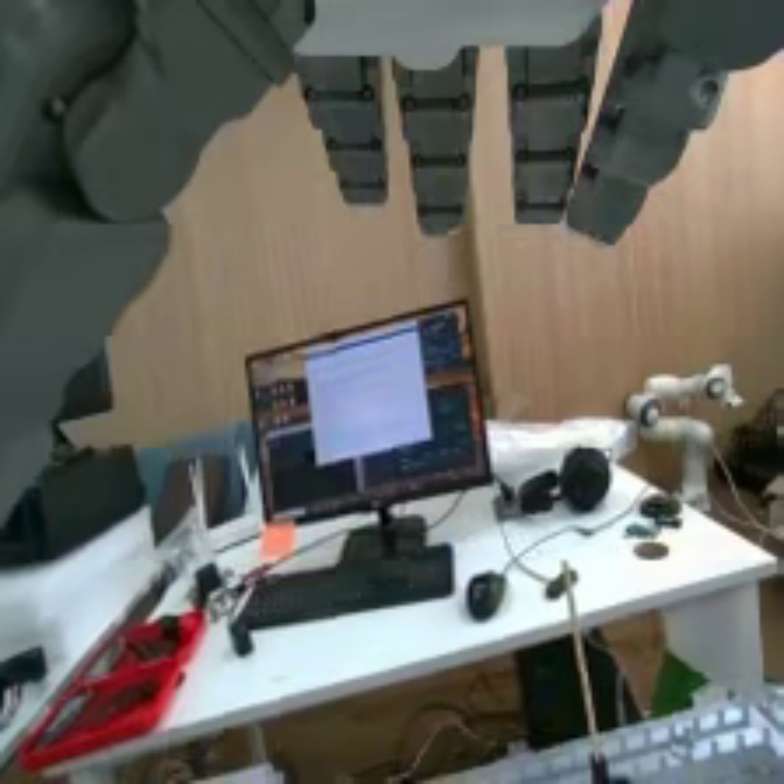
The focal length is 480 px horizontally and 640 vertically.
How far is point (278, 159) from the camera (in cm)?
257.2
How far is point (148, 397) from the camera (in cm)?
262.4
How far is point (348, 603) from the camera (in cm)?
91.7
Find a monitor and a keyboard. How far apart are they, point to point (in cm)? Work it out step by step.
Monitor: pixel (383, 414), depth ≈ 110.4 cm
Keyboard: pixel (348, 586), depth ≈ 97.1 cm
Offset across the image ≈ 26.6 cm
Depth offset = 110.4 − 97.1 = 13.3 cm
Total distance = √(offset across the image² + depth offset²) = √(26.6² + 13.3²) = 29.7 cm
